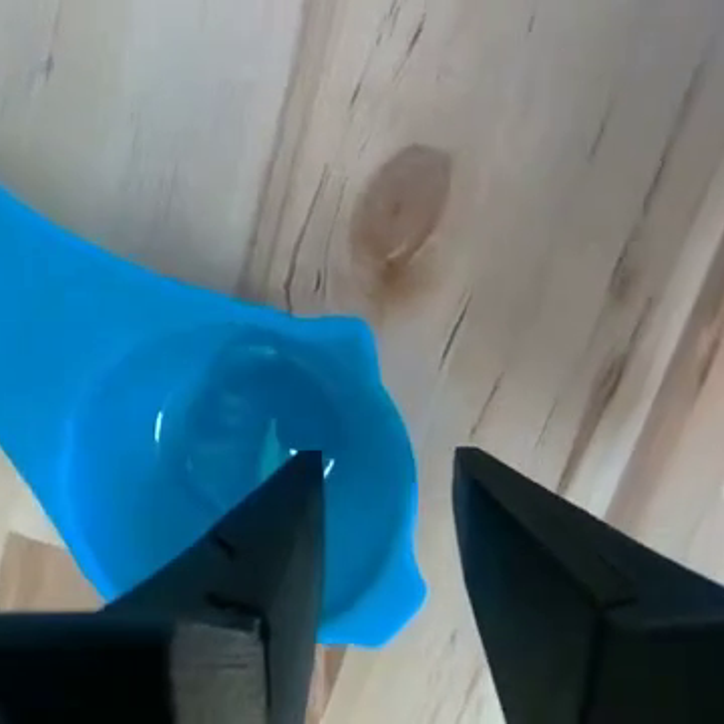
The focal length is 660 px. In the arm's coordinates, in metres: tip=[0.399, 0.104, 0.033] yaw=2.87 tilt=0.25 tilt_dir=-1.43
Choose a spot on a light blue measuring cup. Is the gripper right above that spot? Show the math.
Light blue measuring cup: at (224, 453)
Spot straight below the gripper: (397, 463)
Gap right in the picture ≈ -0.037 m
Gap up in the picture ≈ -0.004 m
Picture right, in the arm's axes = (cos(yaw), sin(yaw)) = (cos(2.87), sin(2.87)) = (-0.963, 0.268)
Picture up, in the arm's axes = (-sin(yaw), cos(yaw)) = (-0.268, -0.963)
Move = gap right × picture right + gap up × picture up = -0.037 × (-0.963, 0.268) + (-0.004) × (-0.268, -0.963) = (0.037, -0.006) m
New position = tip + move = (0.399, 0.104) + (0.037, -0.006) = (0.436, 0.098) m
Distance to move = √(0.037² + (-0.006)²) = 0.037 m
Lined up (within 0.02 m)? 0.037 ≥ 0.02, so no
